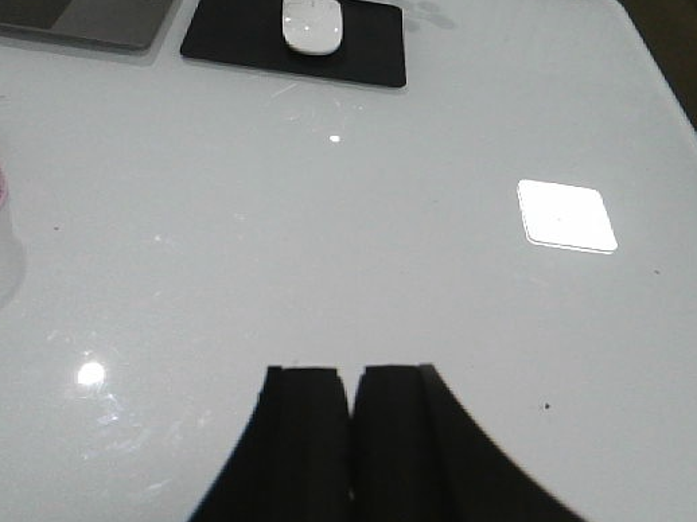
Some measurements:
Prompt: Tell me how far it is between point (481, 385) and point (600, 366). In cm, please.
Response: Around 8.3 cm.

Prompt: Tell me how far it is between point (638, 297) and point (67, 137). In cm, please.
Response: Around 42.9 cm.

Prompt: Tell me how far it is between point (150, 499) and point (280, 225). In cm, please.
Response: Around 20.3 cm.

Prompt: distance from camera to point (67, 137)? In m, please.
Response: 0.493 m or so.

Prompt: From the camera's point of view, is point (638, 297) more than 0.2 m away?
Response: Yes

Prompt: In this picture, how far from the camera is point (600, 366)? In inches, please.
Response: The depth is 16.6 in.

